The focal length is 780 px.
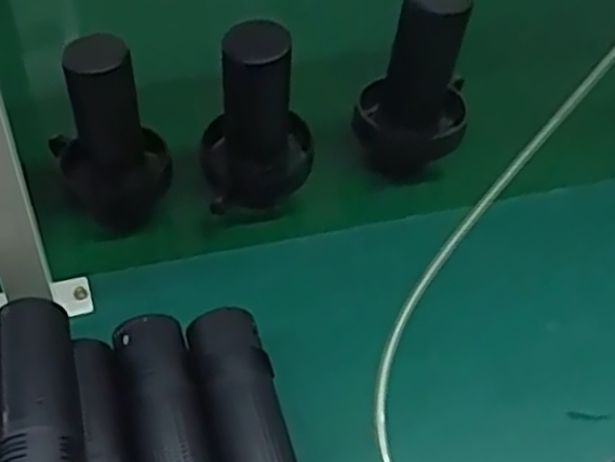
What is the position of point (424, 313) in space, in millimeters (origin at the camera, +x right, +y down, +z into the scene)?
(87, 66, 633)

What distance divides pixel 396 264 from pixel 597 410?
195 mm

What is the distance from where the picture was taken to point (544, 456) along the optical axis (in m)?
0.610

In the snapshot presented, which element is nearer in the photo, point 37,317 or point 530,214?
point 37,317

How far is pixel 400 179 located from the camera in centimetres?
78.9

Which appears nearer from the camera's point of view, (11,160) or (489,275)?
(11,160)

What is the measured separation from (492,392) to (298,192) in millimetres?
245

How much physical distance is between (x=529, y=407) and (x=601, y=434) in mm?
52

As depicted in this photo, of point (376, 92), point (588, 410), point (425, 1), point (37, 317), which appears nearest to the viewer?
point (37, 317)

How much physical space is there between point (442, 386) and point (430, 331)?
0.044 metres

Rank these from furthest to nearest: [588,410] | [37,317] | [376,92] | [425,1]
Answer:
[376,92]
[425,1]
[588,410]
[37,317]

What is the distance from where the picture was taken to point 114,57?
62.0 centimetres

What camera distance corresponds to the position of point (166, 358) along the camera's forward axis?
55.4 cm

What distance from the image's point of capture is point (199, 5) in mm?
1213

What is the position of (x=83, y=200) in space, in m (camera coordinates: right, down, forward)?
(-0.200, -0.028, 0.685)

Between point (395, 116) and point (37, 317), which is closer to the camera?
point (37, 317)

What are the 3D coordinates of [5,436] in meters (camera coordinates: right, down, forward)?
(-0.186, 0.126, 0.448)

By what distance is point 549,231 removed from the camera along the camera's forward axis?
716 mm

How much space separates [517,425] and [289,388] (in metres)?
0.173

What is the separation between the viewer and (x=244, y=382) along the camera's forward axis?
1.778ft

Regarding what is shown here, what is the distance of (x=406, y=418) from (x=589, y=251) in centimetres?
21.9

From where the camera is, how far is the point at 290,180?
726 millimetres

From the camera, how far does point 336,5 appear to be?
1297mm
